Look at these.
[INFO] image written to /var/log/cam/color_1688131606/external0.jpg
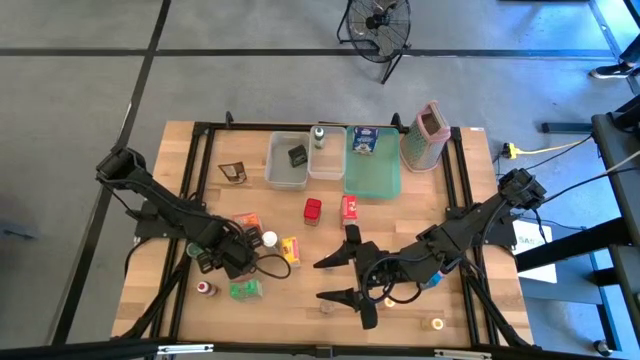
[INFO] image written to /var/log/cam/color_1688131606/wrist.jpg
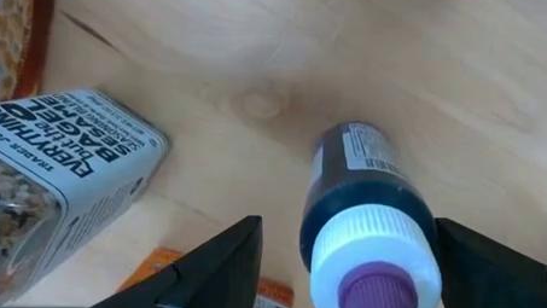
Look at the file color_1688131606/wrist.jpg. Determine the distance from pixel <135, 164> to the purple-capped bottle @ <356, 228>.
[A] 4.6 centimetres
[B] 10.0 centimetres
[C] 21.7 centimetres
B
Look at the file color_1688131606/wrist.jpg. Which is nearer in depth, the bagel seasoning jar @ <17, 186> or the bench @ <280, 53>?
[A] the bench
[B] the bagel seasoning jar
B
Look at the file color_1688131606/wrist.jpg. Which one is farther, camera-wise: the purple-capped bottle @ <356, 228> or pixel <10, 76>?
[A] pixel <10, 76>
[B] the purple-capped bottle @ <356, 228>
A
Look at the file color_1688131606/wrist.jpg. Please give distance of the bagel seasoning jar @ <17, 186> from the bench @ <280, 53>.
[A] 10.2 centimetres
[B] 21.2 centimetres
A
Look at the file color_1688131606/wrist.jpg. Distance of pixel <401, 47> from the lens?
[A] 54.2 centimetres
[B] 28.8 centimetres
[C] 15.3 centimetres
C
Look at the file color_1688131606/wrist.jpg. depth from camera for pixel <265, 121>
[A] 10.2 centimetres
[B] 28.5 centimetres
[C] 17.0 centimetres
C
